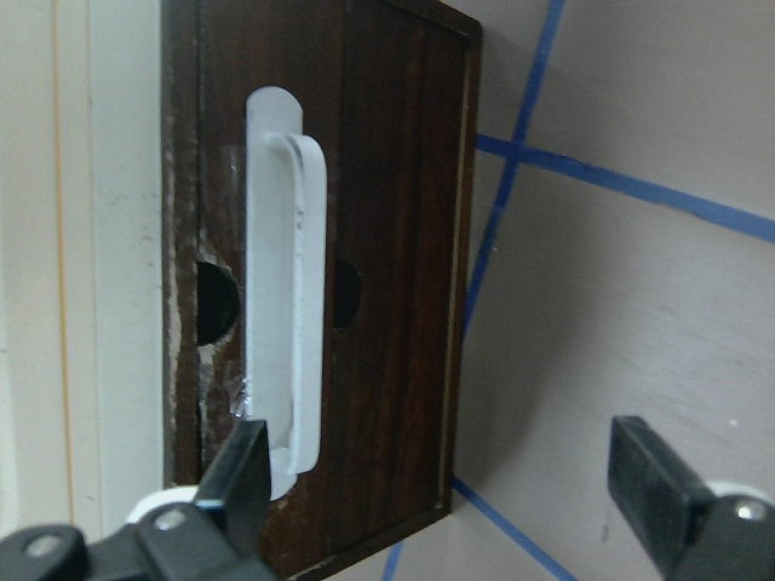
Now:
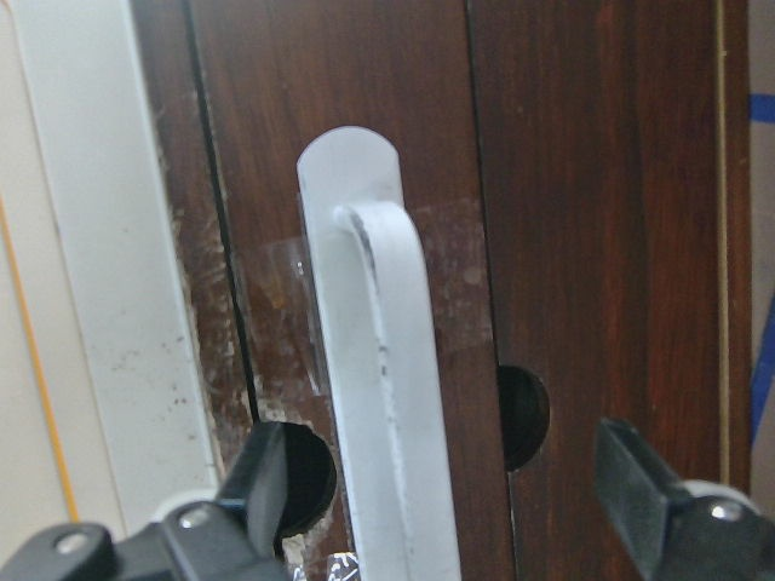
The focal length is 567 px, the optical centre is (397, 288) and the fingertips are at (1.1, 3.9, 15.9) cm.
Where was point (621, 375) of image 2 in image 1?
[400, 282]
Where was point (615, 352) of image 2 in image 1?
[399, 266]
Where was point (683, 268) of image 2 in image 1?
[437, 223]
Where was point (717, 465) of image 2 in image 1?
[445, 350]
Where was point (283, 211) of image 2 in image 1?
[234, 127]
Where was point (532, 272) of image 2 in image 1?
[361, 205]
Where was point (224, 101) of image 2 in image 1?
[211, 50]
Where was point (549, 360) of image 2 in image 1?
[364, 262]
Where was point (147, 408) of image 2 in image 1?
[125, 238]
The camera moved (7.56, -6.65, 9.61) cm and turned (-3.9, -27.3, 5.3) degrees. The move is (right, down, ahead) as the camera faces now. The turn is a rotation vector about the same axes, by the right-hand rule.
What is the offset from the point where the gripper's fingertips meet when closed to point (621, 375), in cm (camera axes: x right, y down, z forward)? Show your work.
Same point in image 1: (400, 282)
Lens distortion: small
Corrected for the turn = (400, 282) rotated by (3.9, 27.3, -5.3) degrees = (691, 225)
Disparity in y = 225 - 375 = -150 px
Pixels from centre = 225 - 288 = -63 px
Depth = (focal length × move down - pixels from centre × move ahead) / disparity = (567 × (-6.65) - (-63) × 9.61) / (-150) = (-3770.55 - (-605.43)) / (-150) = -3165.12 / (-150) = 21.1 cm
Right of the camera = (x - centre x) × depth / focal length = (621 - 397) × 21.1 / 567 = 8.3 cm
Down from the camera = (y - centre y) × depth / focal length = (375 - 288) × 21.1 / 567 = 3.2 cm
From the fingertips = (right, down, depth) - fingertips = (8.3, 3.2, 21.1) - (1.1, 3.9, 15.9) = (7.2, -0.7, 5.2) cm
Between the fingers? no
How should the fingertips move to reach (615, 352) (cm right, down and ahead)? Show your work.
Same point in image 1: (399, 266)
Lens distortion: small
Corrected for the turn = (399, 266) rotated by (3.9, 27.3, -5.3) degrees = (688, 207)
Disparity in y = 207 - 352 = -145 px
Pixels from centre = 207 - 288 = -81 px
Depth = (focal length × move down - pixels from centre × move ahead) / disparity = (567 × (-6.65) - (-81) × 9.61) / (-145) = (-3770.55 - (-778.41)) / (-145) = -2992.14 / (-145) = 20.6 cm
Right of the camera = (x - centre x) × depth / focal length = (615 - 397) × 20.6 / 567 = 7.9 cm
Down from the camera = (y - centre y) × depth / focal length = (352 - 288) × 20.6 / 567 = 2.3 cm
From the fingertips = (right, down, depth) - fingertips = (7.9, 2.3, 20.6) - (1.1, 3.9, 15.9) = (6.8, -1.6, 4.7) cm
Between the fingers? no
